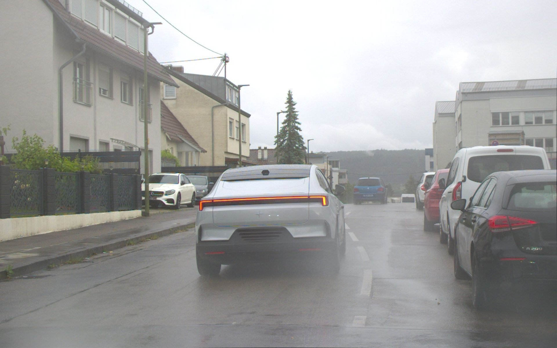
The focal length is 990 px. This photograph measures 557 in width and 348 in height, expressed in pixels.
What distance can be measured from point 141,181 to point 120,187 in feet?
9.06

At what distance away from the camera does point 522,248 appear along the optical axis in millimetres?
9608

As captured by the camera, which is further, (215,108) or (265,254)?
(215,108)

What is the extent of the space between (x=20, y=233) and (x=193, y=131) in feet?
156

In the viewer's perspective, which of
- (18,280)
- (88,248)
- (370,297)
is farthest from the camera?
(88,248)

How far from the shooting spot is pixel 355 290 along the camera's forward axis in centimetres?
1206

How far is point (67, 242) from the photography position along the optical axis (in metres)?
20.7

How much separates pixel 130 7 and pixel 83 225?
1983 cm

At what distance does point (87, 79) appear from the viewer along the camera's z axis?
121 ft

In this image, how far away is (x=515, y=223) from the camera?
975cm

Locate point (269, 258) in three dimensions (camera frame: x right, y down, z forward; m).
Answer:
(-0.09, 1.10, 12.57)

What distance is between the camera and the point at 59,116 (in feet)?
113

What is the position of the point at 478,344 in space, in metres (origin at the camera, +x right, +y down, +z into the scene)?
(1.96, 1.68, 9.65)

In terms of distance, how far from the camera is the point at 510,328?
948 centimetres

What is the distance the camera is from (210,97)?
69.0m

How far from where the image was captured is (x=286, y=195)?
12.8 metres

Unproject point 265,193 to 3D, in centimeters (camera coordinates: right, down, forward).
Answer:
(-15, 30, 1279)

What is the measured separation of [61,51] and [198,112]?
34.8 meters

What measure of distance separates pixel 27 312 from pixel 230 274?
2.80 metres

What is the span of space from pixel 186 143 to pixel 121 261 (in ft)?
152

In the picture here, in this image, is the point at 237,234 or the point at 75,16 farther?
the point at 75,16

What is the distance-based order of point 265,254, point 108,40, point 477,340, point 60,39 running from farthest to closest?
point 108,40 > point 60,39 > point 265,254 > point 477,340

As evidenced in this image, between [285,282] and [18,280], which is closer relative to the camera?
[285,282]
